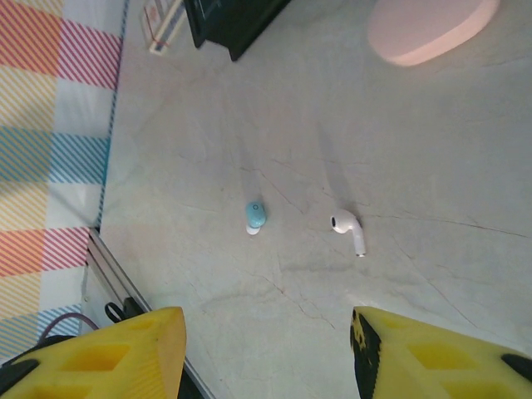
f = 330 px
If you scanned the image starting at its right edge, which would you reach last, the white earbud located at <347, 221> or the loose teal earbud located at <255, 218>? The loose teal earbud
If a robot used the loose teal earbud located at <255, 218>'s position as its estimate of where the white earbud located at <347, 221> is, which way would that estimate be off in the image, right or left? Left
